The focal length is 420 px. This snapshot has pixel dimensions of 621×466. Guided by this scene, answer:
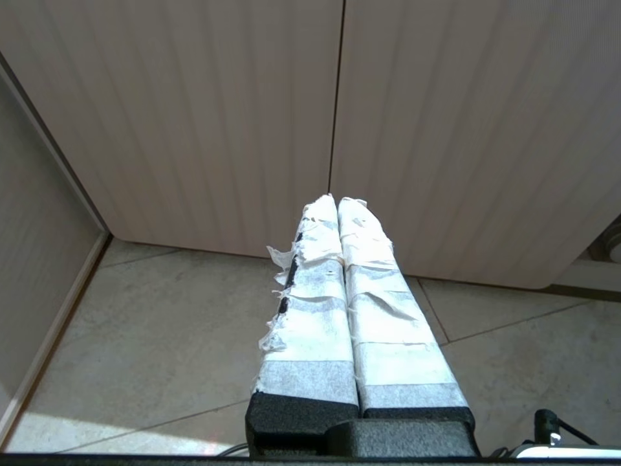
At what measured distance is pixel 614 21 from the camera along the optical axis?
401mm

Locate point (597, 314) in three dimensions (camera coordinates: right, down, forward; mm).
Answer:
(554, 157, 826)

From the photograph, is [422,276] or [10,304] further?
[422,276]

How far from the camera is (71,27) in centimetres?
47.2

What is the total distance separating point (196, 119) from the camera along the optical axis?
1.846ft

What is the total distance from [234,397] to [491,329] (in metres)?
0.487

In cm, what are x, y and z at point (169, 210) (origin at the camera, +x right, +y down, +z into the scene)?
(-25.1, -3.9, 74.6)

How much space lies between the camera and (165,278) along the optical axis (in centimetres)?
85.1

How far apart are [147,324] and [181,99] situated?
0.447 m

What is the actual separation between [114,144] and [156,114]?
0.102m

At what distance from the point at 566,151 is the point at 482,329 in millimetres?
391

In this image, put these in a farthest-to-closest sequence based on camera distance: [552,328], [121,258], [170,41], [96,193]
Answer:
1. [121,258]
2. [552,328]
3. [96,193]
4. [170,41]

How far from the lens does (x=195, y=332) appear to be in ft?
2.563

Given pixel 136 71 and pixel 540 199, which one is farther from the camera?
pixel 540 199

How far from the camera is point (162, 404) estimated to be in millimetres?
699

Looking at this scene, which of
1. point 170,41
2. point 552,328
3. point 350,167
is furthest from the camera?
point 552,328

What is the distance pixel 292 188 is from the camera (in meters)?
0.656

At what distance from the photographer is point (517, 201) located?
61.5cm

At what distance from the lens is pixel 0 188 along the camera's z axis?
59.9cm

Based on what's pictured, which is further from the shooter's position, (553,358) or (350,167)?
(553,358)

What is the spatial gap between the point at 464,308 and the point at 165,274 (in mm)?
598

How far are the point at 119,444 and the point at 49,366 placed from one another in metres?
0.203

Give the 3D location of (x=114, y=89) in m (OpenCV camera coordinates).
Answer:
(-0.252, -0.183, 0.537)
